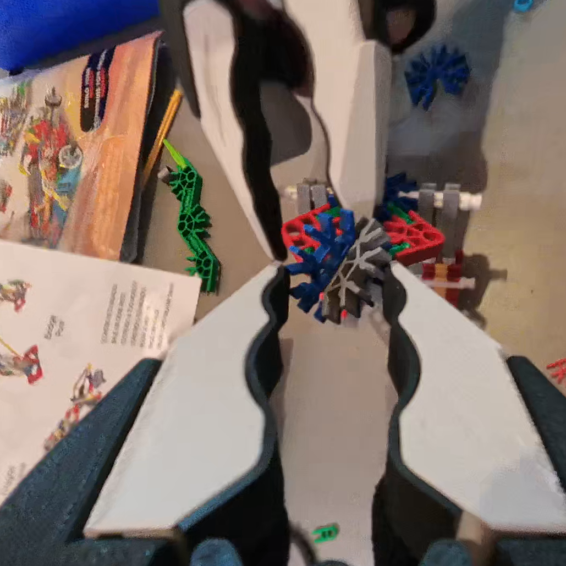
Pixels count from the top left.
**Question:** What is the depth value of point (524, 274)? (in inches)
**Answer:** 8.4 inches.

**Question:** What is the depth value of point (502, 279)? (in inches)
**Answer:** 8.5 inches.

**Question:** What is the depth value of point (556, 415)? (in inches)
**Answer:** 2.8 inches.

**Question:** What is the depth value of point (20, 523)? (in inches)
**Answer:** 2.6 inches.

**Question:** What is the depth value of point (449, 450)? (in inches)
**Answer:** 2.7 inches.

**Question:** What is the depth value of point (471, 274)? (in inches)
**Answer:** 8.9 inches.

